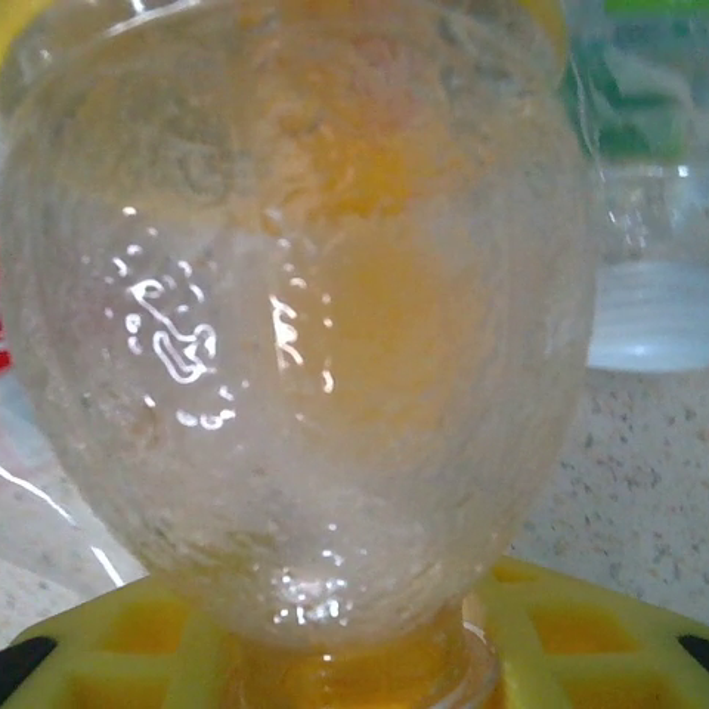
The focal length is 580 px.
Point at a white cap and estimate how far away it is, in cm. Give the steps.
Pixel: (663, 310)
Endpoints: (658, 372), (663, 261)
Apparent span = sqrt((663 - 658)^2 + (372 - 261)^2) = 111 px
Physical span ≈ 2.4 cm
Depth = focal length * physical span / apparent span = 580 * 2.4 / 111 = 12.5 cm
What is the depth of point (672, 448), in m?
0.153
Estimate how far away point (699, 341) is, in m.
0.121
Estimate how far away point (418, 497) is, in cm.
6.4
